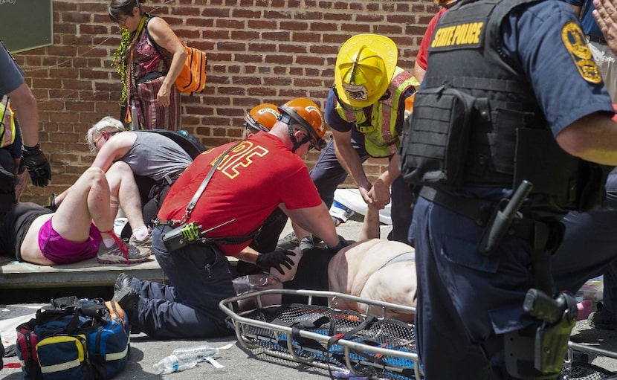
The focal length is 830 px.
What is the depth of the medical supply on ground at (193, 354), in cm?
425.4
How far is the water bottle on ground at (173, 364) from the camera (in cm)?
409.8
